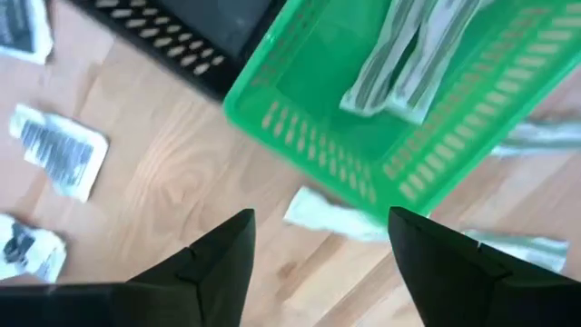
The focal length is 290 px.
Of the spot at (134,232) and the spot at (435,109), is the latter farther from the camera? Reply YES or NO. NO.
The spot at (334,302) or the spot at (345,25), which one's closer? The spot at (345,25).
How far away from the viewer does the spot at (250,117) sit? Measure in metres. 0.135 m.
